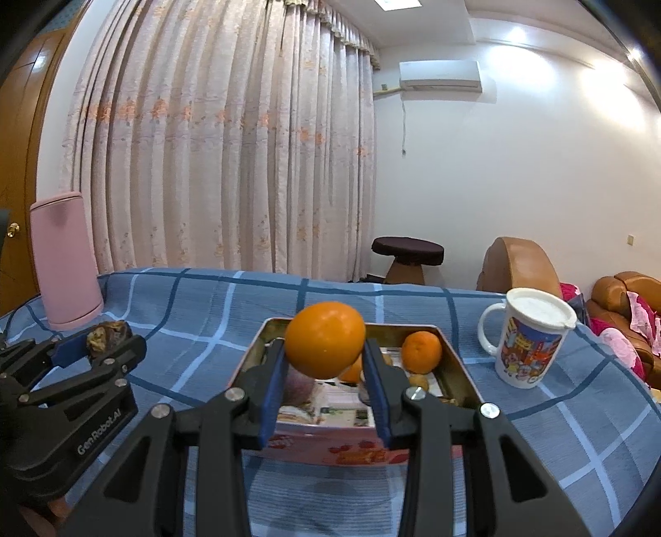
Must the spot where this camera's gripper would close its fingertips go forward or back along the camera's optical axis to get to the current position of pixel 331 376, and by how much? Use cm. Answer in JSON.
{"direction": "back", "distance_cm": 1.9}

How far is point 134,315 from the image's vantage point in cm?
34.0

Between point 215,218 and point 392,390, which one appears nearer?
point 392,390

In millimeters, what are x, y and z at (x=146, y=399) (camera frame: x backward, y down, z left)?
(-190, 118, 178)

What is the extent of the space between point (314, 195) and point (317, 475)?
183.3cm

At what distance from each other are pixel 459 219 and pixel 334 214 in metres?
1.204

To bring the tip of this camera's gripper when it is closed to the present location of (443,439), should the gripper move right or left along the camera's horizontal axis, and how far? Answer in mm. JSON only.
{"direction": "right", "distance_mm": 31}

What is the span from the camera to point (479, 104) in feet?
5.153

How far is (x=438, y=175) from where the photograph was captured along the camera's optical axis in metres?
2.094

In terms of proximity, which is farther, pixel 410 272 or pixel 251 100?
pixel 410 272

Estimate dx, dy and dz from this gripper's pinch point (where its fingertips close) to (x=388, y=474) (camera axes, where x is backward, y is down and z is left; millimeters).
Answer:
(-16, 108, -48)

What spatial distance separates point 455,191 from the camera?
2.041m

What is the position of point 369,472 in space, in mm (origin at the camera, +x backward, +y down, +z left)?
(-149, 142, -36)

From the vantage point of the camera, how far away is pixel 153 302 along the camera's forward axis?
35.3cm

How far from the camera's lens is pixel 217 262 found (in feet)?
4.144

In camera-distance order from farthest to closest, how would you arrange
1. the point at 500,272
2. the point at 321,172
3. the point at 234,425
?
1. the point at 321,172
2. the point at 500,272
3. the point at 234,425

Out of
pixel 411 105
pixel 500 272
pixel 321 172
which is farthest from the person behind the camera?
pixel 411 105

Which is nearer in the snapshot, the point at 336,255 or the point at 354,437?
the point at 354,437

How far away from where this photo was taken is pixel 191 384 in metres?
0.225

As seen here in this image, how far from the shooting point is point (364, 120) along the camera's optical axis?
6.640 ft

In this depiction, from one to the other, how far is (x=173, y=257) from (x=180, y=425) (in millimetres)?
1223

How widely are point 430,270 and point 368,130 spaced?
1531 mm

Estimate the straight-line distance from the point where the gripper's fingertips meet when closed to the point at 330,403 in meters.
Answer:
0.121

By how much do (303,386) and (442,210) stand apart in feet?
7.979

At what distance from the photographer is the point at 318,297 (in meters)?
0.346

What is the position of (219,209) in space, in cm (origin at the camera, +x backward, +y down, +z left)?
(-118.2, -37.7, 52.4)

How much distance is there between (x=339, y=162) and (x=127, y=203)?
1.660 m
